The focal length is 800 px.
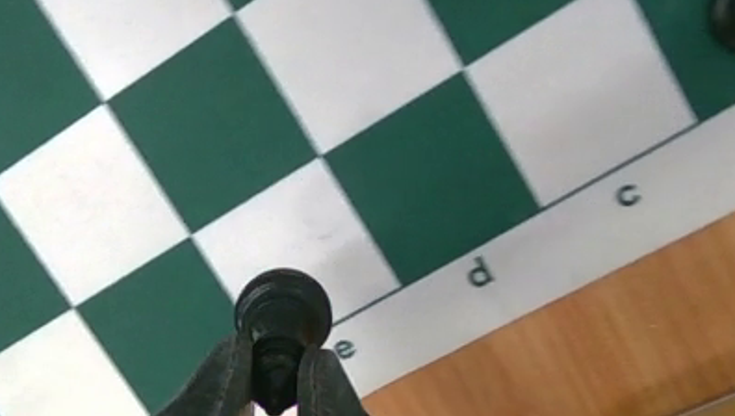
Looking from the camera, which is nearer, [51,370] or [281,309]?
[281,309]

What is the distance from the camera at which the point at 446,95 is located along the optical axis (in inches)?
7.11

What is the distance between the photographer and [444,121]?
18.2cm

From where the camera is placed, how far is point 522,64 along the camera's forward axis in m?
0.178

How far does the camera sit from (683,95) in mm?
178

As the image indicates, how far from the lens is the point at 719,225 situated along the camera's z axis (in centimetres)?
18.5

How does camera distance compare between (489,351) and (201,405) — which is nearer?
(201,405)

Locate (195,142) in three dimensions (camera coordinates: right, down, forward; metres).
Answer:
(-0.040, -0.015, 0.185)

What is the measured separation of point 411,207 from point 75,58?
8.5 cm

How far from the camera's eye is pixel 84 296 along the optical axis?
0.194 m

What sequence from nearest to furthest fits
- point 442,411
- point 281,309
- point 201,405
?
point 201,405, point 281,309, point 442,411

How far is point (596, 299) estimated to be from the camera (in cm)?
19.0

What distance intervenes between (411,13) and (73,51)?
0.077m

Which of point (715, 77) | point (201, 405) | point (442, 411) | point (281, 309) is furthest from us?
point (442, 411)

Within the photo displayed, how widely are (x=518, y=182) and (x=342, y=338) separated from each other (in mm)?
56

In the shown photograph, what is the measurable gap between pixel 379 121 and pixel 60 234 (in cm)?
8.3

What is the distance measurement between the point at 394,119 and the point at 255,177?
0.035 meters

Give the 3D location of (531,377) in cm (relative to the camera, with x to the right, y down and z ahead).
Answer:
(4.0, 4.1, 19.5)

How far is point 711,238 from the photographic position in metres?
0.186

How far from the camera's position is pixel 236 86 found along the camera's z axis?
182 millimetres

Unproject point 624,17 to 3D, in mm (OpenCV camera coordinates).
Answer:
(54, -40, 176)

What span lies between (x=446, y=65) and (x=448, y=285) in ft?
0.166

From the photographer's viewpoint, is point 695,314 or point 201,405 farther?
point 695,314
